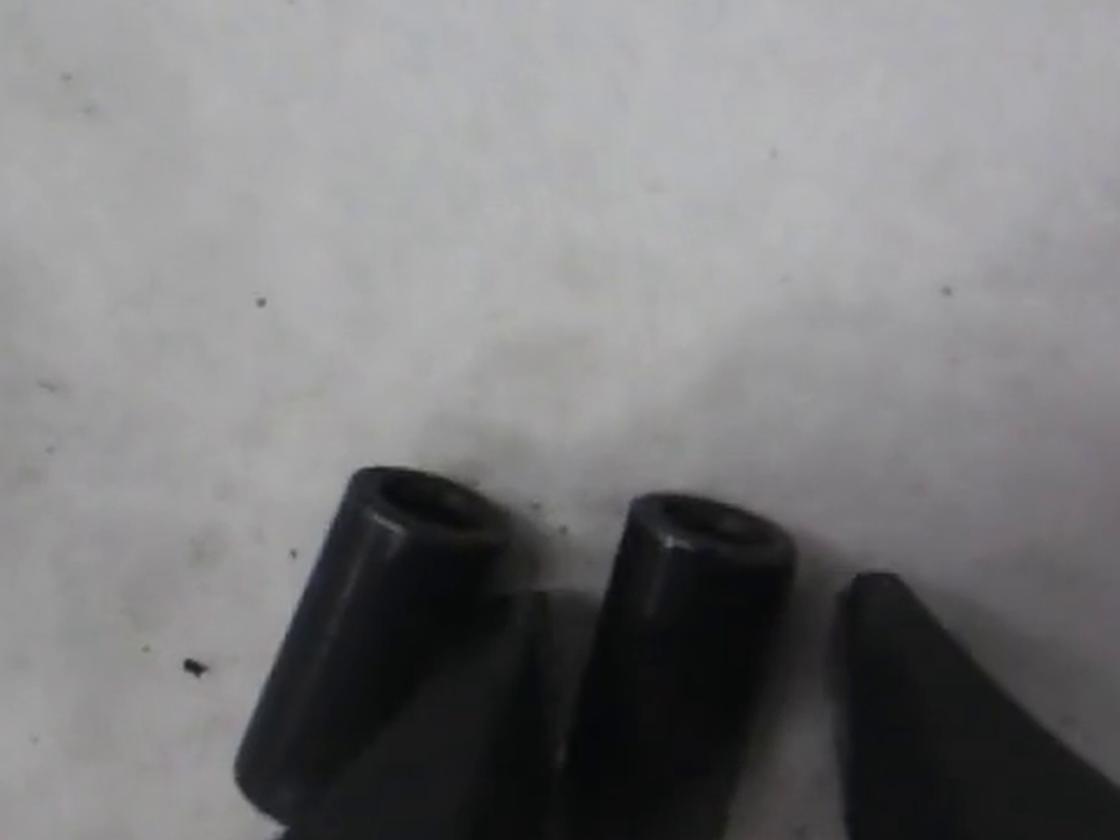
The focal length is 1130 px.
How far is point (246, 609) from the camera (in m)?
0.138
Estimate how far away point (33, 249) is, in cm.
13.8
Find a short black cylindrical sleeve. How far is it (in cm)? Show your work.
Location: (675, 743)
Endpoints: (585, 666), (755, 715)
Apparent span = √((755 − 585)² + (715 − 666)²) = 177 px
Actual span ≈ 1.8 cm
Distance from the camera = focal length × actual span ÷ apparent span = 1130 × 1.8 ÷ 177 = 11.5 cm
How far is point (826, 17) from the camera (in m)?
0.122
